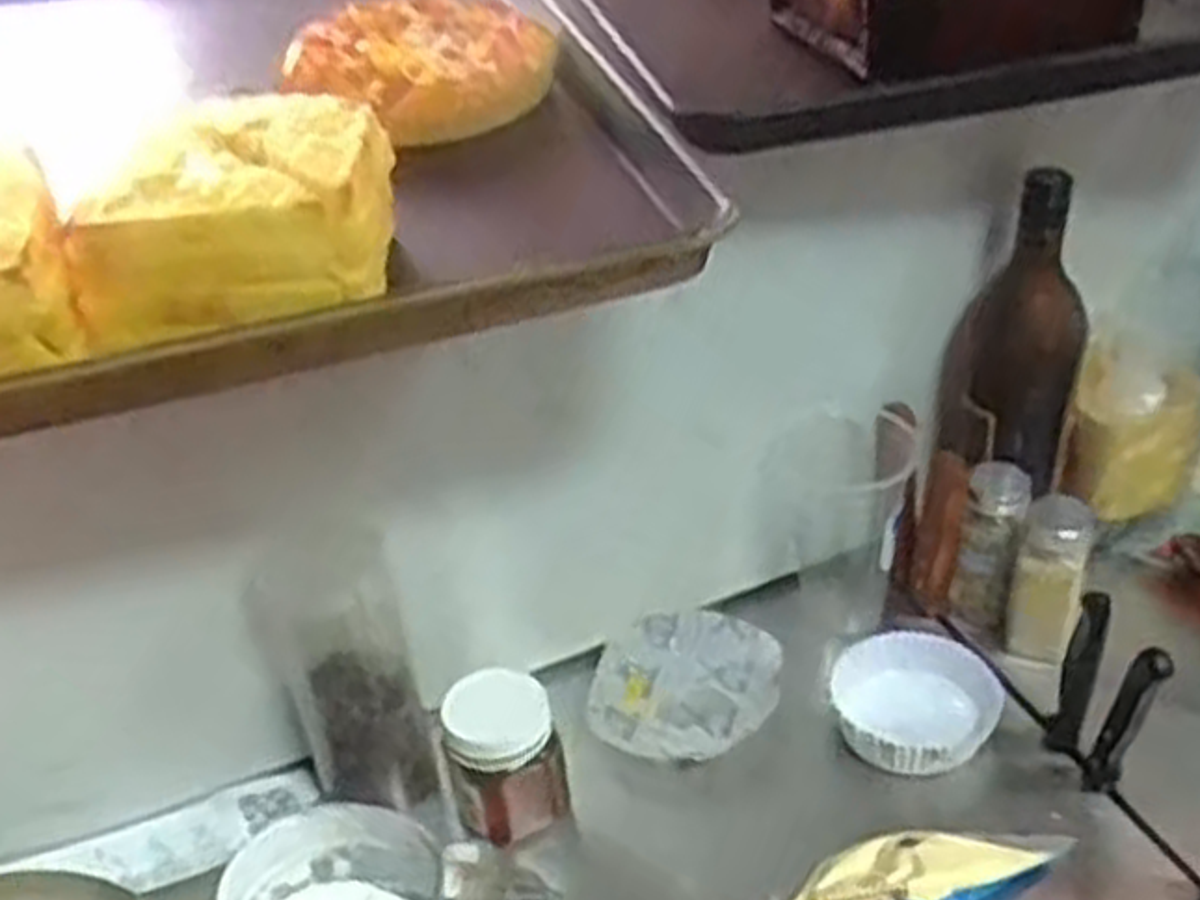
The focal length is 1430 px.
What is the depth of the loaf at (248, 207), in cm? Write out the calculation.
Edges: (65, 224), (394, 224)
Actual size: about 14.4 cm
Apparent size = 394 - 65 = 329 px
Depth = focal length * actual size / apparent size = 1430 * 14.4 / 329 = 62.6 cm
